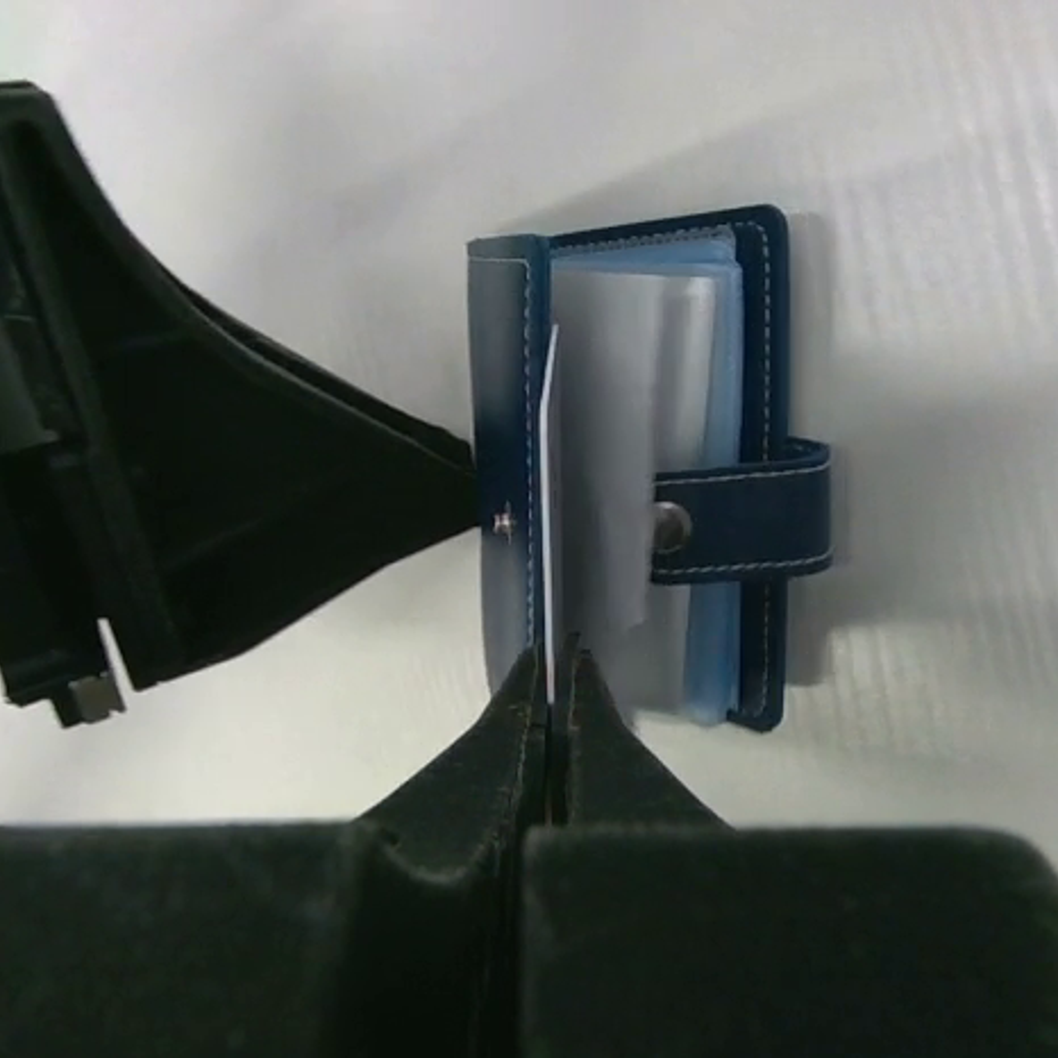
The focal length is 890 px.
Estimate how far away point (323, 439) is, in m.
0.18
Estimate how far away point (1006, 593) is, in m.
0.17
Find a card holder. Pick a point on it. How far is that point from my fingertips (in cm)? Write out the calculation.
Where the fingertips would meet: at (560, 667), depth ≈ 14.9 cm
Card holder: at (586, 489), depth ≈ 15.6 cm
Forward = object depth - fingertip depth = 15.6 - 14.9 = 0.7 cm
Right of the fingertips ≈ 0.4 cm
Down from the fingertips ≈ -3.0 cm
Distance = sqrt(forward^2 + right^2 + down^2) = sqrt(0.7^2 + 0.4^2 + (-3.0)^2) = 3.1 cm
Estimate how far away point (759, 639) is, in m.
0.18
